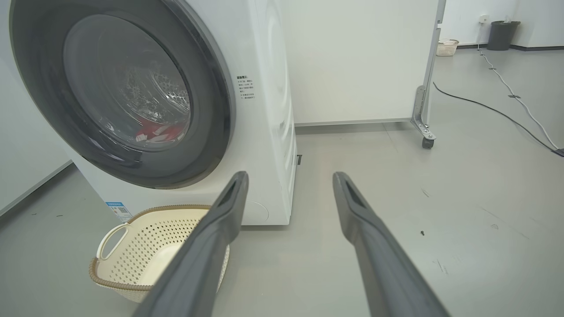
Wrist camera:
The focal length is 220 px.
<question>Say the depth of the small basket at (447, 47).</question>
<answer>About 221.3 centimeters</answer>
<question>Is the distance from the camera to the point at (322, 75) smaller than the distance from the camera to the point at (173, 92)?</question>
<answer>No</answer>
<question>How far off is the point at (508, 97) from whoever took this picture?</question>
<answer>About 123.0 centimeters</answer>
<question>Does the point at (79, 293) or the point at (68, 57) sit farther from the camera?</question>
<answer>The point at (79, 293)</answer>
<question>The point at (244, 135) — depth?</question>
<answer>About 47.9 centimeters</answer>
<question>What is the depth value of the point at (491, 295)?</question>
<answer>About 43.9 centimeters</answer>
